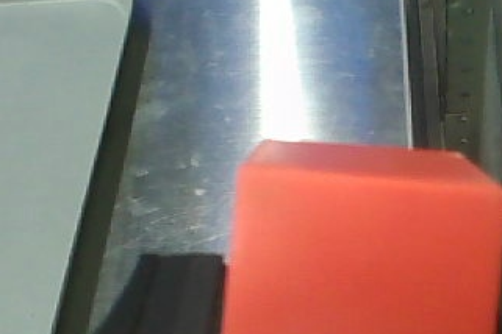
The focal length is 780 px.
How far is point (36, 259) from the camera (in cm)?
31.7
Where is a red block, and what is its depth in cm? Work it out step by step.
Position in the image: (362, 278)
Endpoints: (226, 283), (497, 307)
Span in the image = sqrt((497 - 226)^2 + (307 - 283)^2) = 272 px
Physical span: about 3.2 cm
Distance from the camera = focal length * physical span / span in the image = 780 * 3.2 / 272 = 9.2 cm
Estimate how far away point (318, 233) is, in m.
0.091
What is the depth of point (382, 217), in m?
0.091
